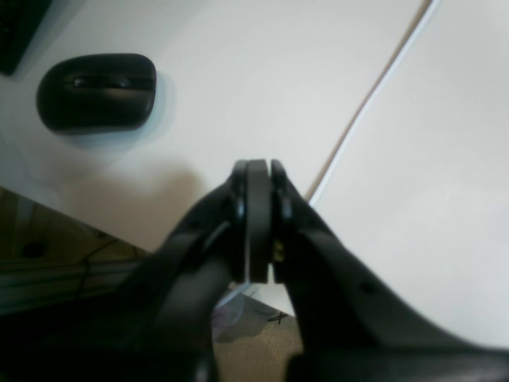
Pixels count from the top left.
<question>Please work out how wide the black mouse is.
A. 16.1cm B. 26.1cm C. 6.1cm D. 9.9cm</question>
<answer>C</answer>
